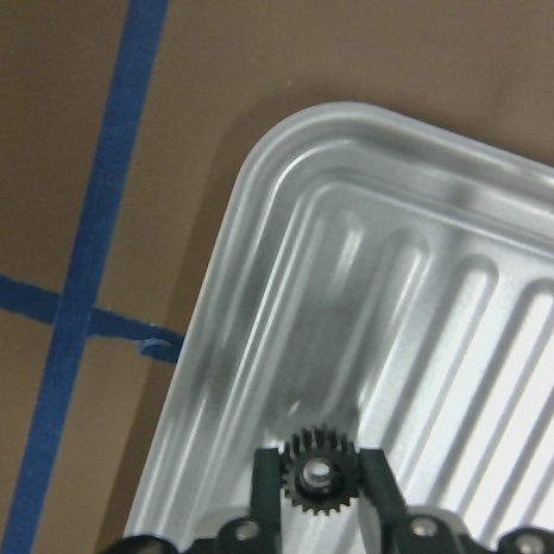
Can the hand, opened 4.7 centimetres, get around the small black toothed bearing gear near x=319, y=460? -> yes
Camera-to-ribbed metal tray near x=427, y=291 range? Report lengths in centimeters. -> approx. 15.1 centimetres
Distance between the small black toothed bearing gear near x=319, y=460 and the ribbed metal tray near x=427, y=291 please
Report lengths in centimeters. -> approx. 5.4 centimetres
